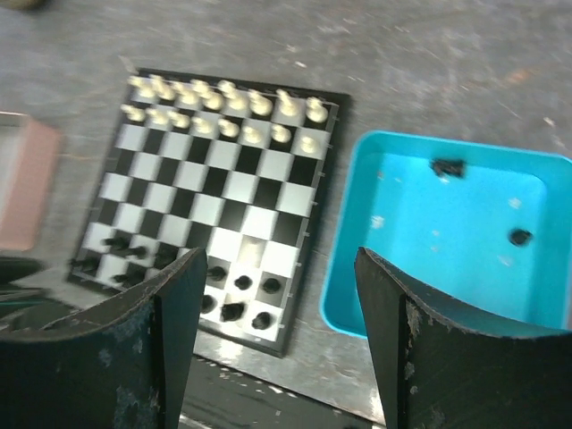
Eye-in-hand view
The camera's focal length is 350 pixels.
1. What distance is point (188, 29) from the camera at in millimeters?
458 mm.
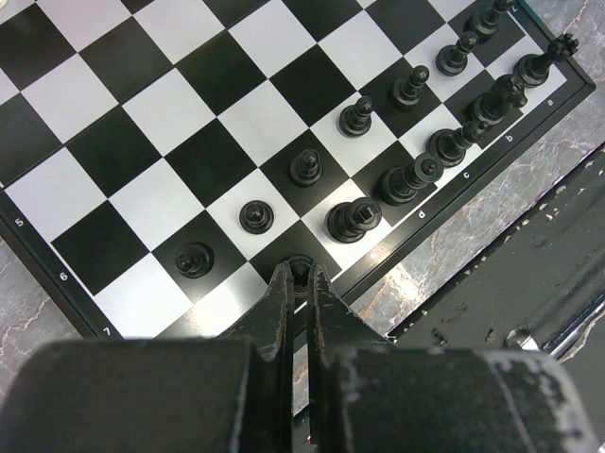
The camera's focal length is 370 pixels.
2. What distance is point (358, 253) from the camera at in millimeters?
177 mm.
